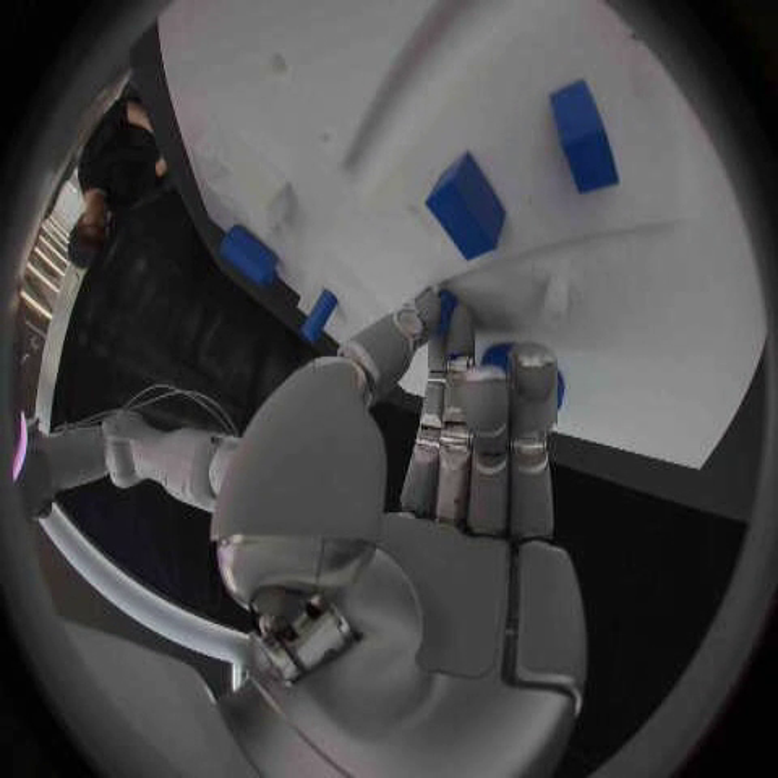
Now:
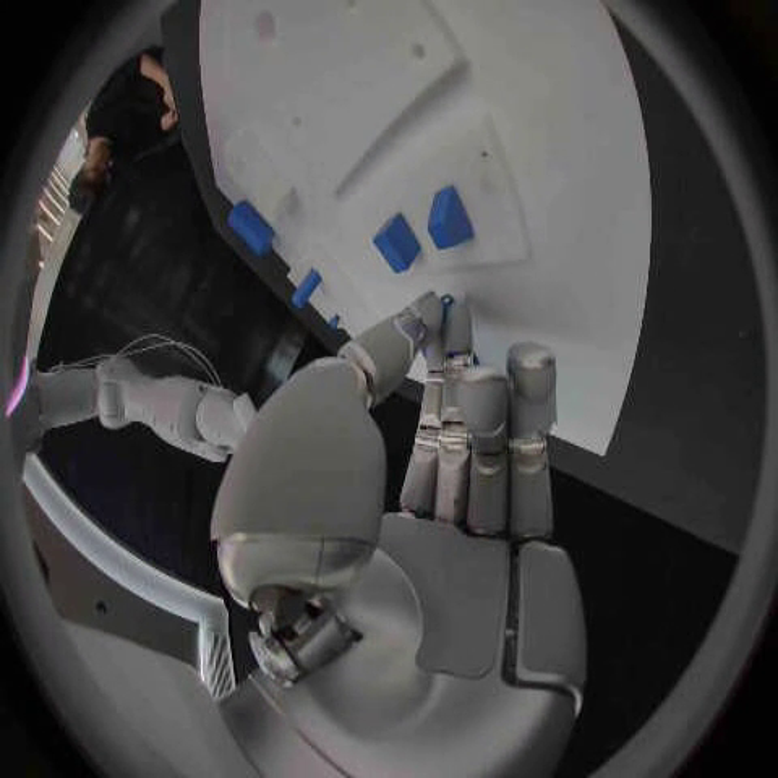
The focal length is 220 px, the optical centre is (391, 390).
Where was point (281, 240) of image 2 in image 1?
[285, 264]
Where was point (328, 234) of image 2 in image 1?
[340, 237]
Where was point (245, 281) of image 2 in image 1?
[257, 320]
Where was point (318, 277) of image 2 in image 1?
[333, 300]
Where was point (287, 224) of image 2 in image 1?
[286, 237]
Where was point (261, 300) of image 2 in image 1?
[275, 338]
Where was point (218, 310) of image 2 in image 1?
[231, 353]
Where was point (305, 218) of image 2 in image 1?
[308, 223]
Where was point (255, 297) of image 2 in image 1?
[268, 335]
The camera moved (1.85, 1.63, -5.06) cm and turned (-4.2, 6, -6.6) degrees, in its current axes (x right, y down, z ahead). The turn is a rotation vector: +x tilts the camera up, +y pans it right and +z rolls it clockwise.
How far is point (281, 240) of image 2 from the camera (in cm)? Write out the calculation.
In image 1: (285, 264)
Lens distortion: too large to triangulate
Estimated depth ≈ 24.1 cm
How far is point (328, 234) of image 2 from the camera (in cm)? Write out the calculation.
In image 1: (340, 237)
Lens distortion: too large to triangulate
Estimated depth ≈ 16.8 cm
